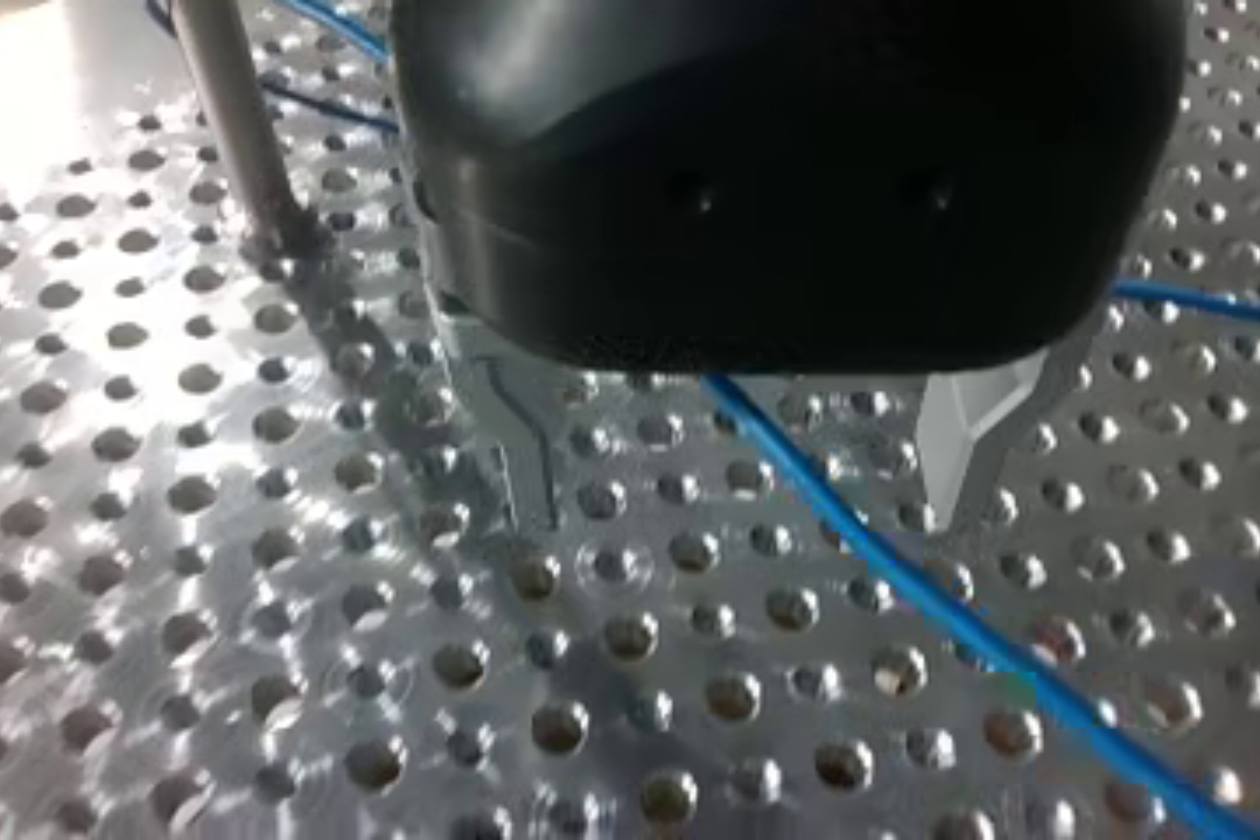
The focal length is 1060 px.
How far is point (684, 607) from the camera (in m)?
0.183
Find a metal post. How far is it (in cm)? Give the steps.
Pixel: (239, 124)
Edges: (214, 134), (267, 116)
Apparent span = sqrt((267 - 214)^2 + (134 - 116)^2) = 56 px
Physical span ≈ 1.1 cm
Distance = focal length * physical span / apparent span = 1060 * 1.1 / 56 = 20.8 cm
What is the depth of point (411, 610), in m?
0.181
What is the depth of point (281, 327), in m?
0.218
